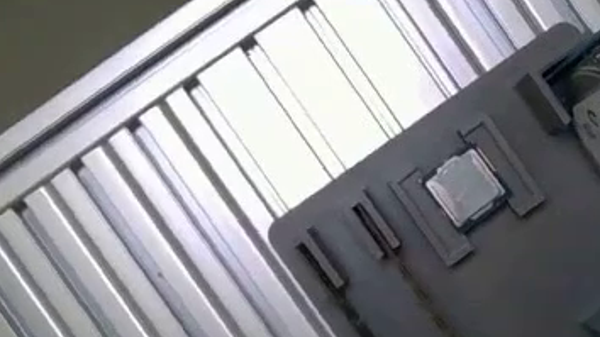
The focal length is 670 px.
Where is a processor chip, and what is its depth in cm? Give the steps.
Location: (465, 188)
Opposite edges: (447, 162), (484, 214)
Span in the image = √((484 - 447)² + (214 - 162)²) = 64 px
True span ≈ 3.4 cm
Depth = focal length · true span / span in the image = 670 · 3.4 / 64 = 35.6 cm
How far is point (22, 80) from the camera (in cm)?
108.8
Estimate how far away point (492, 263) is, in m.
0.370
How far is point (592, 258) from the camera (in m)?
0.371
